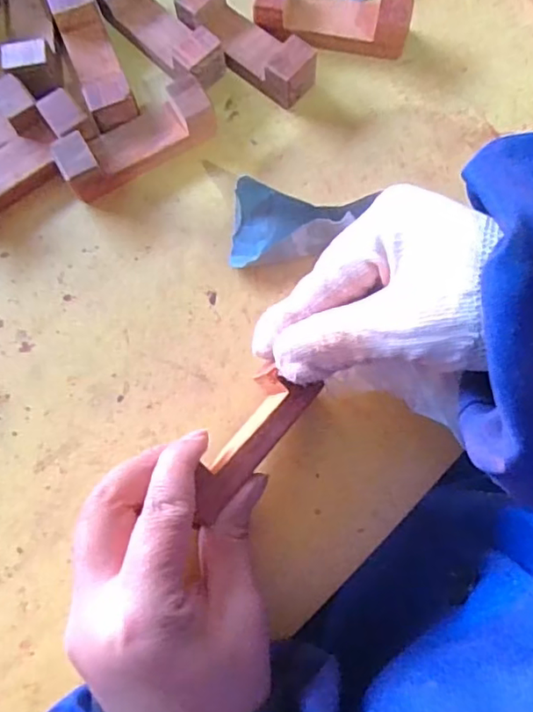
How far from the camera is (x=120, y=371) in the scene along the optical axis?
0.271 m

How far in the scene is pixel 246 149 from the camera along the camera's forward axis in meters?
0.295

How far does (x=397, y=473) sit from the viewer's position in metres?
0.268

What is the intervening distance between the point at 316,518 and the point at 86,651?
110mm

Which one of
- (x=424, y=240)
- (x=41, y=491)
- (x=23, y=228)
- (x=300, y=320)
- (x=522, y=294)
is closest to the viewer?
(x=522, y=294)

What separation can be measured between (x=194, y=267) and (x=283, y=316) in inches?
2.58

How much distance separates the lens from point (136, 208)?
28.8cm

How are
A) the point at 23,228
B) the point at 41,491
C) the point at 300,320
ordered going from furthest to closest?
the point at 23,228
the point at 41,491
the point at 300,320

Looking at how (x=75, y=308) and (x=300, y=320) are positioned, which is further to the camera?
(x=75, y=308)

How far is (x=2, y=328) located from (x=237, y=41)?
0.184 m

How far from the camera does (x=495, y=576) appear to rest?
267 mm

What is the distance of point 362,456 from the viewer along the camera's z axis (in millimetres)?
265

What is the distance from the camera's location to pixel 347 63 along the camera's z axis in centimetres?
30.2

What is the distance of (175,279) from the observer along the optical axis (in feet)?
0.919

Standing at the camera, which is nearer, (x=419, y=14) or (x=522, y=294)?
(x=522, y=294)

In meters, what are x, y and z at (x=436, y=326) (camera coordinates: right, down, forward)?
(0.059, -0.010, 0.204)

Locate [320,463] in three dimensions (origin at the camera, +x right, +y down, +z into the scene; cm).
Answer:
(2.4, 4.8, 26.2)

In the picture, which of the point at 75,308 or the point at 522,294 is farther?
the point at 75,308

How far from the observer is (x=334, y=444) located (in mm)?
264

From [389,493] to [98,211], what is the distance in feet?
0.632

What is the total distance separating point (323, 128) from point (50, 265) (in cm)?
15.1

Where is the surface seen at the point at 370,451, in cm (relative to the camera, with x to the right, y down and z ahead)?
(4.7, 4.3, 26.7)

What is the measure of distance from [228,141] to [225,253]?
0.061m
